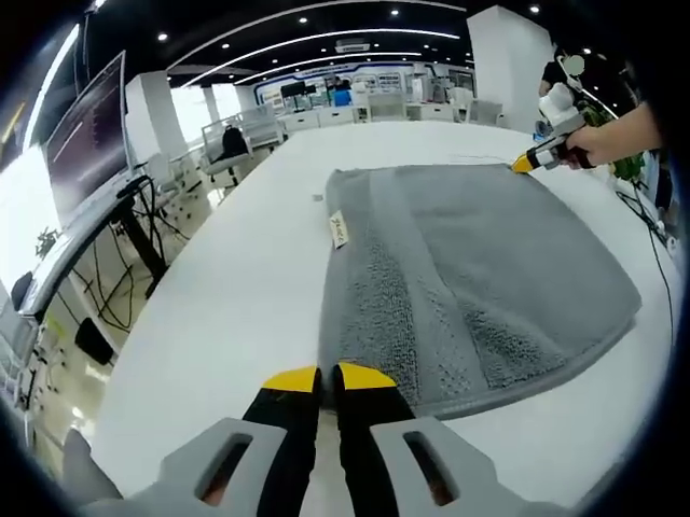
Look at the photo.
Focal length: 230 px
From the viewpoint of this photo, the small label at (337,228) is 24cm away.
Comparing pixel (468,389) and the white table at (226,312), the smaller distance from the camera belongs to pixel (468,389).
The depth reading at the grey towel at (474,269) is 16cm.
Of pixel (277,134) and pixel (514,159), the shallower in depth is pixel (514,159).
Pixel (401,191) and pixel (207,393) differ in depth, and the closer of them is pixel (207,393).
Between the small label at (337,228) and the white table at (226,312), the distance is 14cm.
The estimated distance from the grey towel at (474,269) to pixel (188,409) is 24cm.
